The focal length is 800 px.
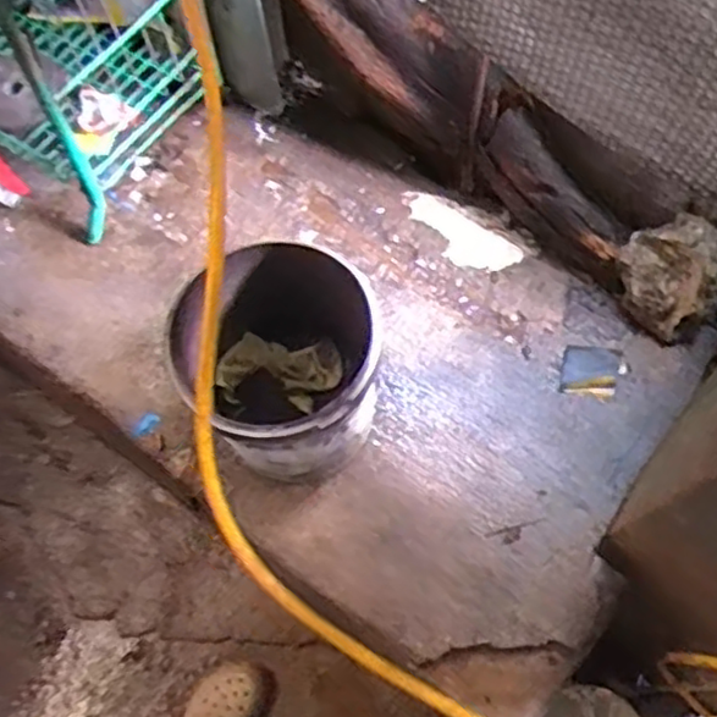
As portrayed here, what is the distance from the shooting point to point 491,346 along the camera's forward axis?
109.5 cm

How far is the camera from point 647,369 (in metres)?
1.055

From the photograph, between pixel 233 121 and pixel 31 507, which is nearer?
pixel 233 121

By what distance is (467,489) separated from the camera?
3.316ft

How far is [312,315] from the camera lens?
101.4 centimetres

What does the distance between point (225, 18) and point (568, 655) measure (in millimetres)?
920

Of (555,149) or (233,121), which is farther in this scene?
(233,121)

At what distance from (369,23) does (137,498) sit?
1.027 meters

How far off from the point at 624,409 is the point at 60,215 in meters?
0.874

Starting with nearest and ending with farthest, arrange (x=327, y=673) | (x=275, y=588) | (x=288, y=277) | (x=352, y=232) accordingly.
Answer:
1. (x=275, y=588)
2. (x=288, y=277)
3. (x=352, y=232)
4. (x=327, y=673)

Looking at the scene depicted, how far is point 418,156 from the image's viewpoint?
1.201 meters

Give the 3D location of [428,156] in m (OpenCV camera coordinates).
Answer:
(0.102, -0.293, 1.178)

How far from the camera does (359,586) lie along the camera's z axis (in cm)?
96.5

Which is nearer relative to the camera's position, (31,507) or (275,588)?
(275,588)

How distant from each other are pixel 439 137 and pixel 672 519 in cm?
58.4

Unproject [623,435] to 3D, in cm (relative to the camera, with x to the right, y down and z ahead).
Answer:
(34.3, 10.0, 103.4)

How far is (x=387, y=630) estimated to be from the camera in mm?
939

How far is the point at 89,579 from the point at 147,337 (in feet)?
2.079

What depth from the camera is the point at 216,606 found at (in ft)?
4.871

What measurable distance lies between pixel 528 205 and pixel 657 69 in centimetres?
50.8

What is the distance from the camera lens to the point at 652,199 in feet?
3.294

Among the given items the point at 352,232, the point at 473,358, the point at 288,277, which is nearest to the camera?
the point at 288,277

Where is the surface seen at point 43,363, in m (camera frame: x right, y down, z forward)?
(-0.450, 0.008, 1.157)
